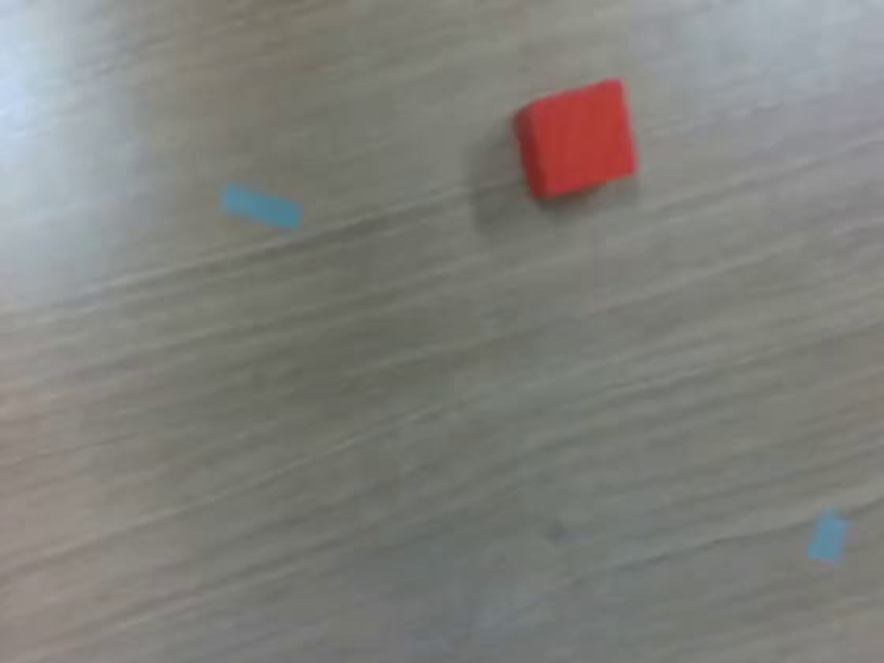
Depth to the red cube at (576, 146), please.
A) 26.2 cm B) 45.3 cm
A
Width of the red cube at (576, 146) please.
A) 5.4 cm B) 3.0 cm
B
